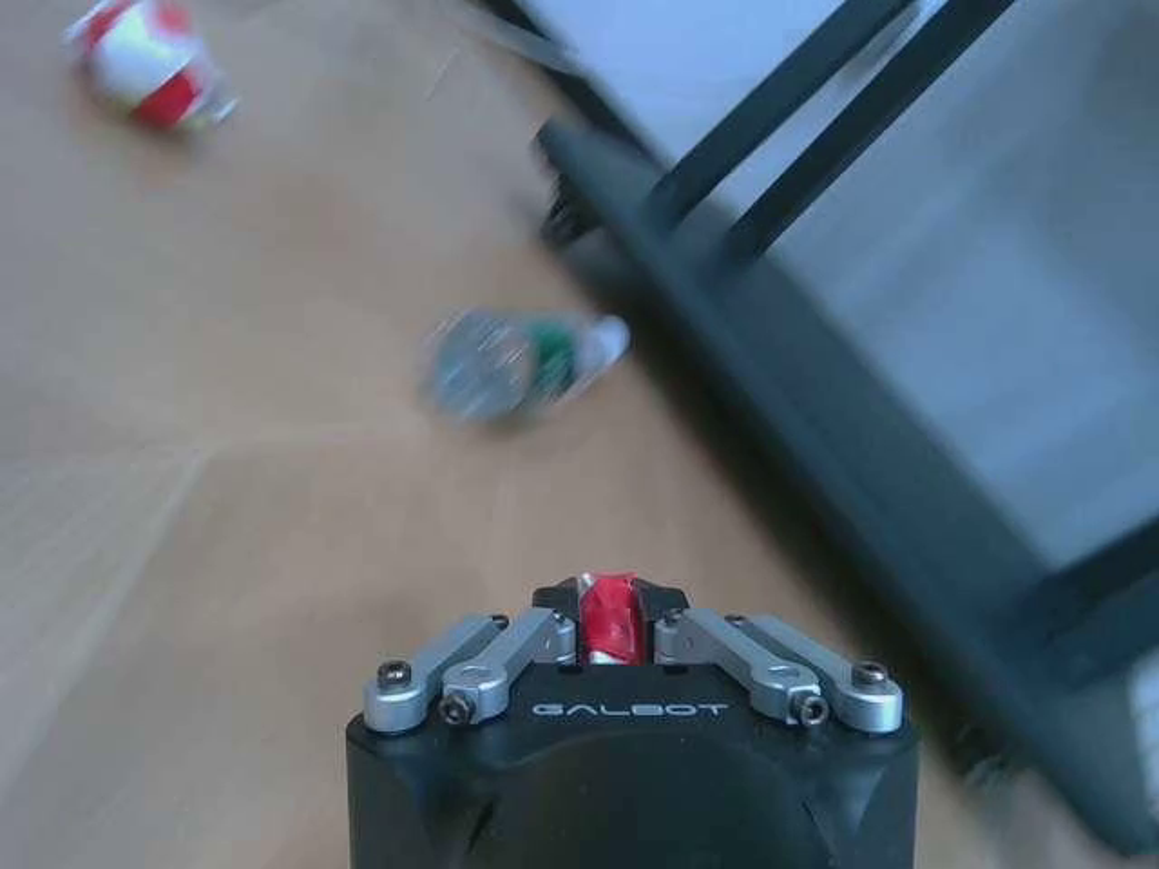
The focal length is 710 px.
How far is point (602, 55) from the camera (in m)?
1.085
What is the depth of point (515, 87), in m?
0.993
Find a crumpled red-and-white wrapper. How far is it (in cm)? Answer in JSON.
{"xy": [147, 62], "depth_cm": 36.3}
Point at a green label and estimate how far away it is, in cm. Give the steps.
Position in the image: (549, 359)
Endpoints: (550, 320), (554, 398)
Span in pixels = sqrt((554 - 550)**2 + (398 - 320)**2) = 78 px
Actual span ~ 4.7 cm
Distance = focal length * actual span / span in pixels = 710 * 4.7 / 78 = 42.8 cm
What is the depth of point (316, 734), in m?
0.241
